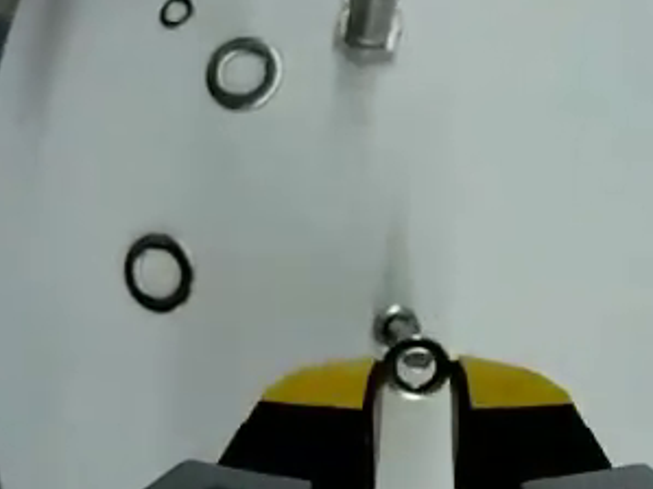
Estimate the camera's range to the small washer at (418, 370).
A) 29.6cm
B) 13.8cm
B) 13.8cm

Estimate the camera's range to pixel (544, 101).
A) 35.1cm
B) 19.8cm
B) 19.8cm

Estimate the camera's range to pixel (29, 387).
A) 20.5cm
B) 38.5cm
A) 20.5cm

